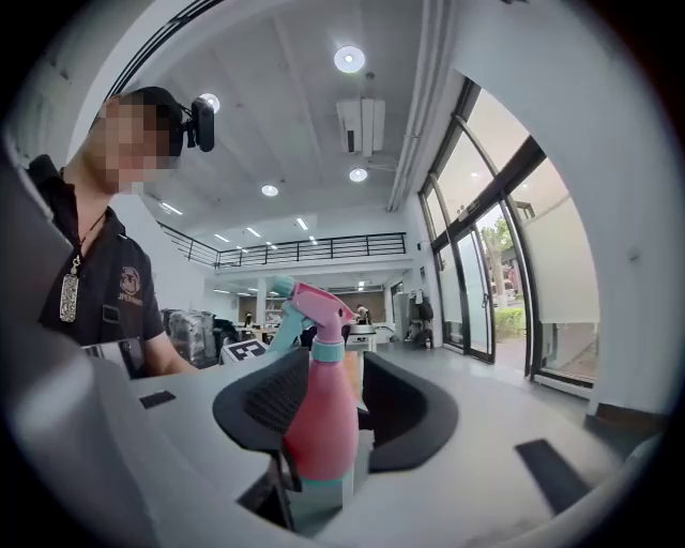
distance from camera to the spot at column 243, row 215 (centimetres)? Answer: ~484.3 centimetres.
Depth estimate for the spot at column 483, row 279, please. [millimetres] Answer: ~1986 millimetres.
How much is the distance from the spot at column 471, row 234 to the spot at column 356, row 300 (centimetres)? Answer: ~455.8 centimetres.
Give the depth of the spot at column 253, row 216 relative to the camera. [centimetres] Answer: ~482.5 centimetres.
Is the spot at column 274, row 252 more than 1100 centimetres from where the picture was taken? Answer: No.
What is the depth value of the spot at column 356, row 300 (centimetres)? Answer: ~615.4 centimetres.
